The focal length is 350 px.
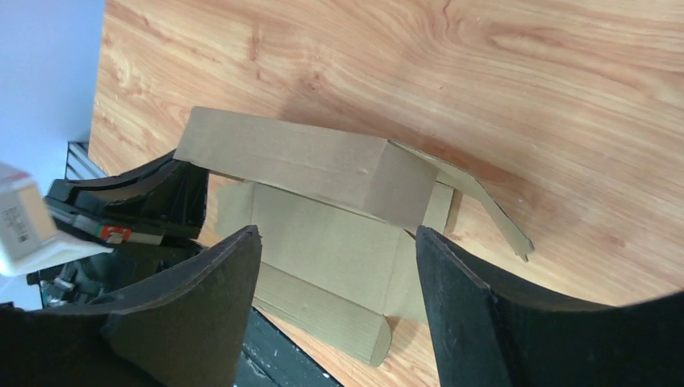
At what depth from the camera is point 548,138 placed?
24.4cm

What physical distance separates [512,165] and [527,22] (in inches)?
4.00

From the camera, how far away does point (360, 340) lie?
0.35 metres

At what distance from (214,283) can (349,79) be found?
263 mm

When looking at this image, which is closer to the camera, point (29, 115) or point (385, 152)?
point (385, 152)

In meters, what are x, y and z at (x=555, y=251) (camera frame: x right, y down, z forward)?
(0.158, 0.044, 0.250)

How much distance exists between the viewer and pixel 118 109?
0.53 metres

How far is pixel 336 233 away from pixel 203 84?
0.823ft

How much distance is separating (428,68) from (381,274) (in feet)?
0.61

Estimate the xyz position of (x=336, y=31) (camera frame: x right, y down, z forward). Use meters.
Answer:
(-0.002, -0.149, 0.321)

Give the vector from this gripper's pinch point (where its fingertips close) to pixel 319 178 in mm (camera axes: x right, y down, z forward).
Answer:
(-6, -26, 72)

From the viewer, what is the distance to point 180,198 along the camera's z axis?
279 millimetres

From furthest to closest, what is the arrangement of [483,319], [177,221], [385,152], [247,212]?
[247,212] → [177,221] → [385,152] → [483,319]

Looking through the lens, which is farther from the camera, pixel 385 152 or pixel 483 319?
pixel 385 152

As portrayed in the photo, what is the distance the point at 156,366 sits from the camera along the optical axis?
0.07 meters

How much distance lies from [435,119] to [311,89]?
0.421 ft

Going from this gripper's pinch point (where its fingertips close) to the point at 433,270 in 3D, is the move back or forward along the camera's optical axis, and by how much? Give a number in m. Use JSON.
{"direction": "back", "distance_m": 0.032}

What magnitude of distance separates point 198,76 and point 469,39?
0.32 meters

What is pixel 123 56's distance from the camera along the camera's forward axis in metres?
0.51

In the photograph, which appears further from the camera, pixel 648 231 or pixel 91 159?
pixel 91 159

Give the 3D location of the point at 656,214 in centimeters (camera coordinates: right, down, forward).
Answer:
(20.3, 1.5, 21.9)

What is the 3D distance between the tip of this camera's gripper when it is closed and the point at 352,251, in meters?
0.20

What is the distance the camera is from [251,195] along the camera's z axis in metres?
0.40

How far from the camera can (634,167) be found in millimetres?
221

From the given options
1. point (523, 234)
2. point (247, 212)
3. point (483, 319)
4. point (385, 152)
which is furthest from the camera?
point (247, 212)

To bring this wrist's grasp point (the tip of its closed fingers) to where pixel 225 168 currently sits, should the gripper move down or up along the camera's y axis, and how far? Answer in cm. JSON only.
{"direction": "up", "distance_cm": 3.5}

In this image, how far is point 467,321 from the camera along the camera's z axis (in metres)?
0.09
